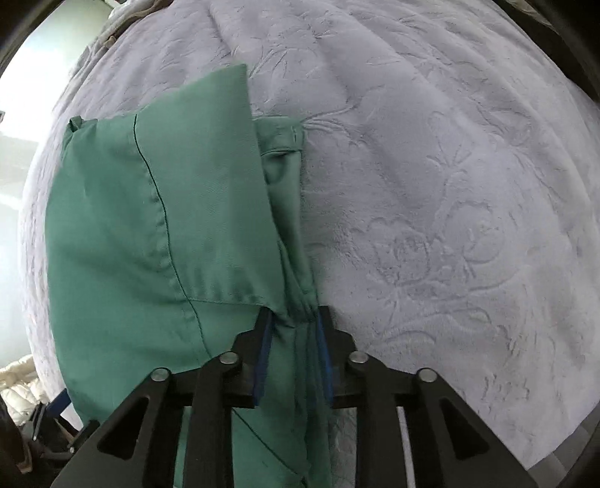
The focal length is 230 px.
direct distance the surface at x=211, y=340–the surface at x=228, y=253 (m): 0.05
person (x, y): person not found
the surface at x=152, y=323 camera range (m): 0.12
